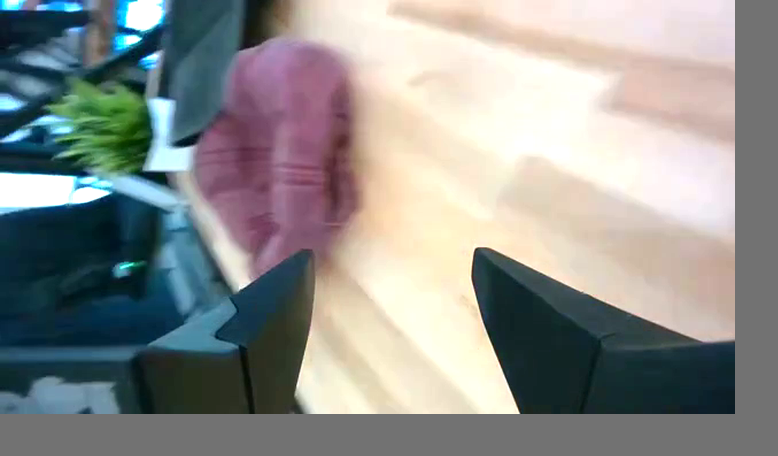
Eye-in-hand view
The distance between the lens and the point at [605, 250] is 16.0 cm.
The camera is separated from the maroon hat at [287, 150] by 23.8 cm.
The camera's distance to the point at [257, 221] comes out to 32.1 cm.
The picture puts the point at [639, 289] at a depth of 15.1 cm.
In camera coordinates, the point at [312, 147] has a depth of 24.1 cm.
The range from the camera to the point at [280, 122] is 24.4 cm.
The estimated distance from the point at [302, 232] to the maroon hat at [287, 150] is 5.8 cm.
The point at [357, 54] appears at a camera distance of 27.8 cm.
